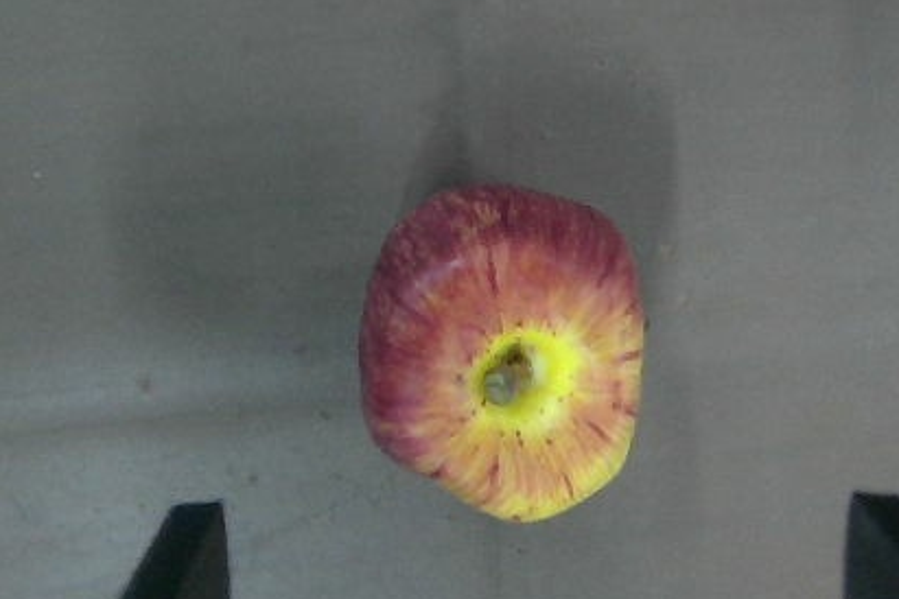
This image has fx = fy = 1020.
delta to the apple (gripper frame): 0in left, 1in up, 2in forward.
